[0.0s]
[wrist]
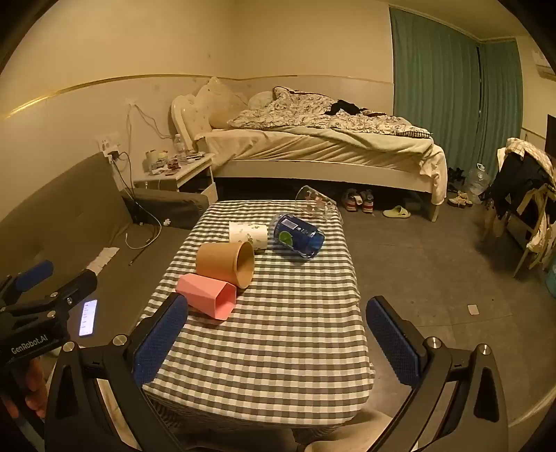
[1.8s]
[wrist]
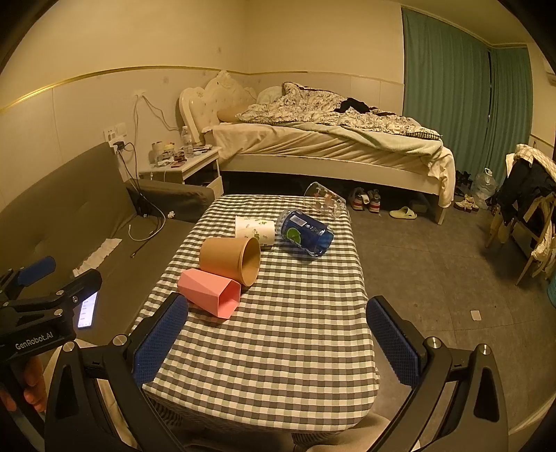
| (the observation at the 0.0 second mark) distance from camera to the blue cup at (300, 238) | 426 mm |
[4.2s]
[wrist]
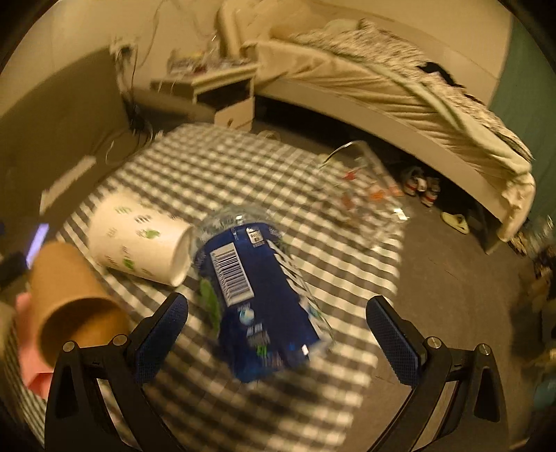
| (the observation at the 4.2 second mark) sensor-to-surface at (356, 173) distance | 193 mm |
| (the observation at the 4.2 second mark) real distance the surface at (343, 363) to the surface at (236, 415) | 94 mm |
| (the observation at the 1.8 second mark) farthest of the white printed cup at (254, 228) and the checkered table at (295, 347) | the white printed cup |
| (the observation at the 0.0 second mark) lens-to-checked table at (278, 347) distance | 290 mm |
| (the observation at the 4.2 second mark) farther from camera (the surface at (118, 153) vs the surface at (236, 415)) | the surface at (118, 153) |
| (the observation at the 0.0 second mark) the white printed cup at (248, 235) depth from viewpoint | 443 mm |
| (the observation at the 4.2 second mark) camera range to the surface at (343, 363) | 143 mm |
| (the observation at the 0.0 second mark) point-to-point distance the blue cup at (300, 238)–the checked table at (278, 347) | 217 mm |
